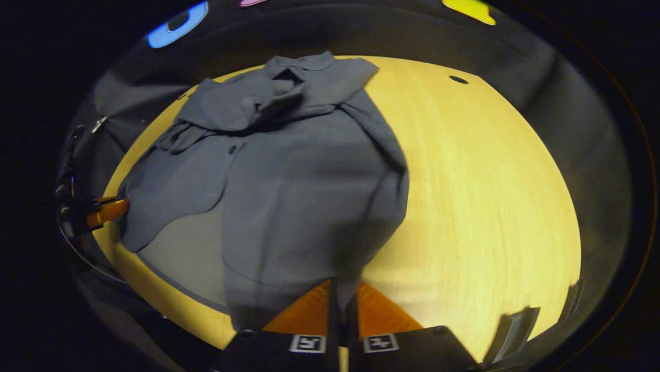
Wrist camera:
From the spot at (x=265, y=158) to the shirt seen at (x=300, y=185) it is 67 millimetres.
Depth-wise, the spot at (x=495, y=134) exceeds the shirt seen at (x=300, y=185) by 29 millimetres.
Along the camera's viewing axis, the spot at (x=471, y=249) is 133 millimetres out.
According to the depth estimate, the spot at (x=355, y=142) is 212 millimetres from the camera.
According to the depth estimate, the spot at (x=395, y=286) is 127 millimetres from the camera.
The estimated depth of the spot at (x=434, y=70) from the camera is 375 millimetres.
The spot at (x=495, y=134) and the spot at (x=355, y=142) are 246 millimetres apart.
